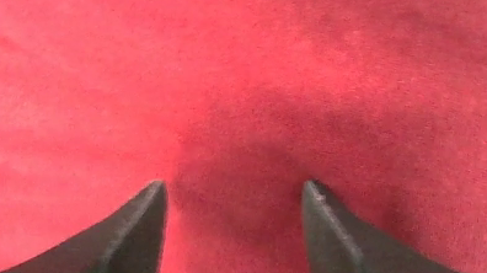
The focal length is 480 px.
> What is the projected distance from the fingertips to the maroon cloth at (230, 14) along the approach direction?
~3.7cm.
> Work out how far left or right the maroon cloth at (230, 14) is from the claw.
0.1cm left.
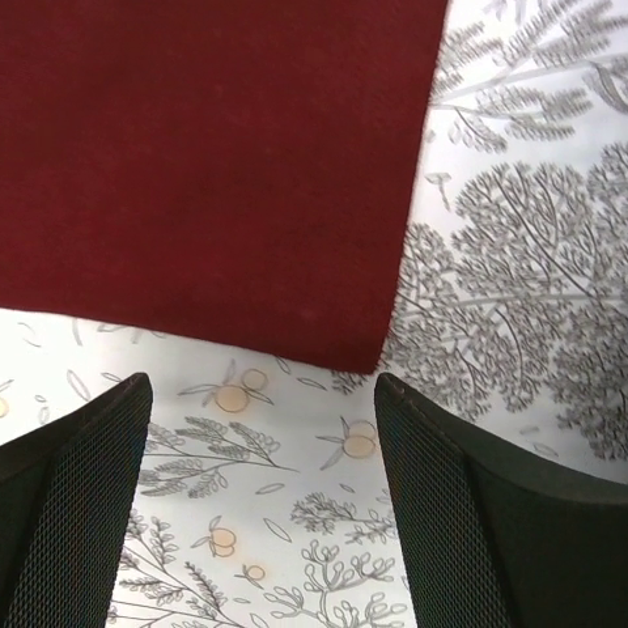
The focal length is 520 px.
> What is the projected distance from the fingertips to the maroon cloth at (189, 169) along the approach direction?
~5.4cm.
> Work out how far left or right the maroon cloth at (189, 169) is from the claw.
2.2cm left.
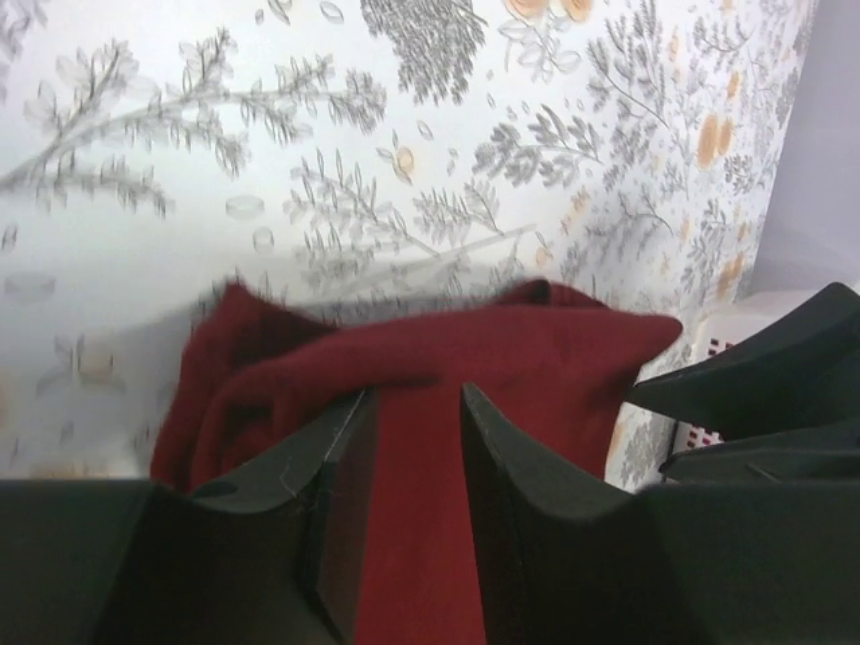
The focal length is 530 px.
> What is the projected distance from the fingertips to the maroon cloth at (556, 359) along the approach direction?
~5.3cm.
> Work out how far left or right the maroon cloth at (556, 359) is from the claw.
6.0cm right.
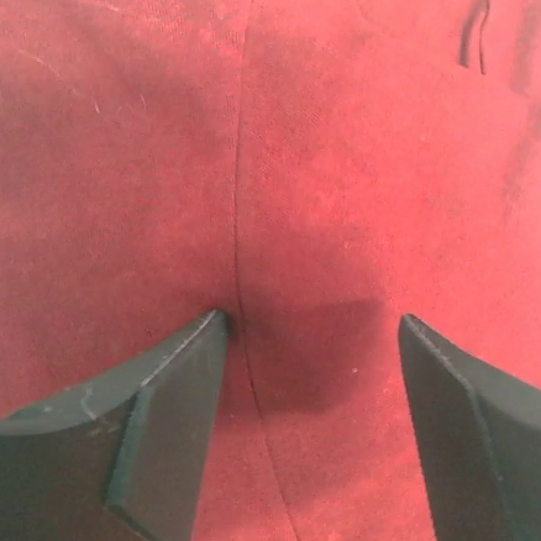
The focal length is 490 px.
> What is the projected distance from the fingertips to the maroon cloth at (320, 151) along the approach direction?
~3.9cm.
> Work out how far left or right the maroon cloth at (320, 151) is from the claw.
0.4cm right.
